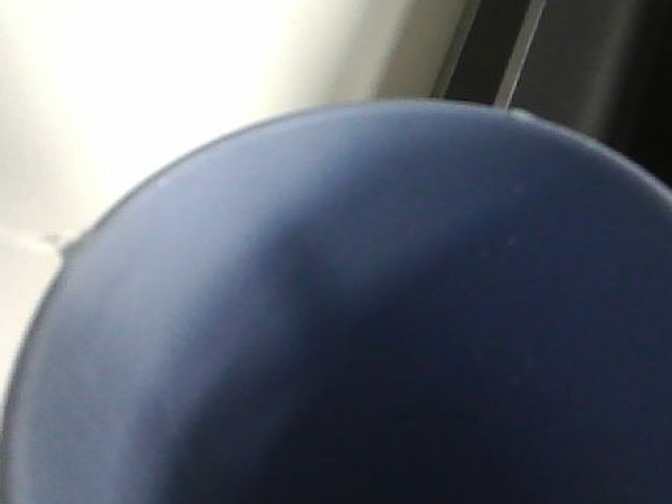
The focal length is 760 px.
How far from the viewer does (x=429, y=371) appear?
136 mm

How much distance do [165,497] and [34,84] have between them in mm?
291

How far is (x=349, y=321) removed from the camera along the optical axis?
134mm

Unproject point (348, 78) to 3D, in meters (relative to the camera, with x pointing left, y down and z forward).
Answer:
(-0.006, -0.087, 0.381)

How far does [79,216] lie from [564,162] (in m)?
0.278

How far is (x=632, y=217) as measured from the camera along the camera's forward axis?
10.4 centimetres

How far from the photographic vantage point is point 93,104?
14.17 inches

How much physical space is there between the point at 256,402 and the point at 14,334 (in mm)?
226

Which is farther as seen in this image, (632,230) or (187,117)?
(187,117)

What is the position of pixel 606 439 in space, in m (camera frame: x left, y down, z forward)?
(-0.039, 0.027, 0.109)

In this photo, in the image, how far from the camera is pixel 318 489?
0.525 ft

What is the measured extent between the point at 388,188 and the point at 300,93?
0.862 feet

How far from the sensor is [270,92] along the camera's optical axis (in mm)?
374

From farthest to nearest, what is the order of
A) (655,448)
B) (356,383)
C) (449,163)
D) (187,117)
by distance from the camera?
1. (187,117)
2. (356,383)
3. (449,163)
4. (655,448)

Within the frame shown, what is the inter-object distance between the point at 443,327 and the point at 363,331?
1.5cm

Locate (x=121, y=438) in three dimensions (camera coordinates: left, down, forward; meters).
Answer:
(0.028, 0.024, 0.102)

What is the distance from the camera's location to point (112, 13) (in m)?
0.372

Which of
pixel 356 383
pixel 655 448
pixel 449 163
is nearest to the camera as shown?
pixel 655 448

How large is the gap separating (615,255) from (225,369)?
6.5 centimetres

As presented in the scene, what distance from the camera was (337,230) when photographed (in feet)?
0.411

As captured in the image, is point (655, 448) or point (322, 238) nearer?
point (655, 448)

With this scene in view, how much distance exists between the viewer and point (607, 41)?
0.365 meters

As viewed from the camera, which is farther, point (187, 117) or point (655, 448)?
point (187, 117)
